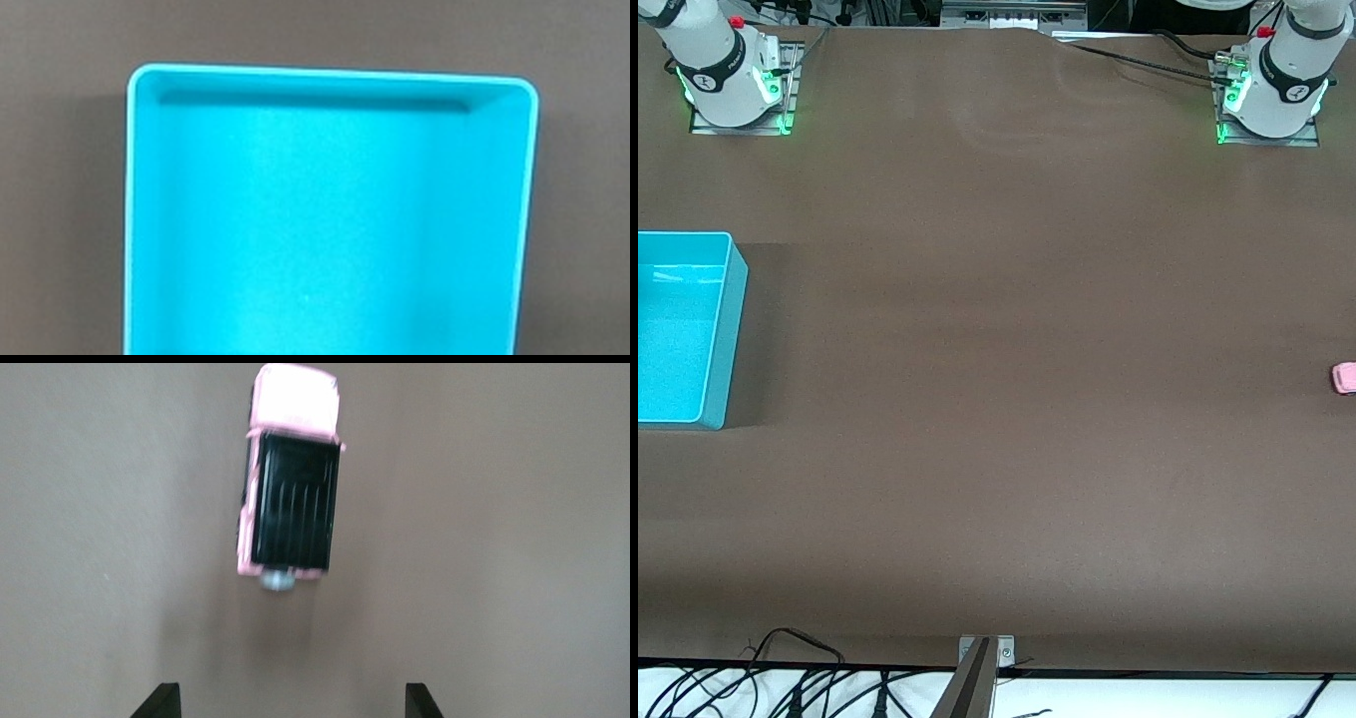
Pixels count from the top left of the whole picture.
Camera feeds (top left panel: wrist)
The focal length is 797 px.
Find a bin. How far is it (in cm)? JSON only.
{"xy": [312, 313], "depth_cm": 57.7}
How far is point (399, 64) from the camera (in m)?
0.551
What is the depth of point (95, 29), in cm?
55.0
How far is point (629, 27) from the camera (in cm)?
54.3
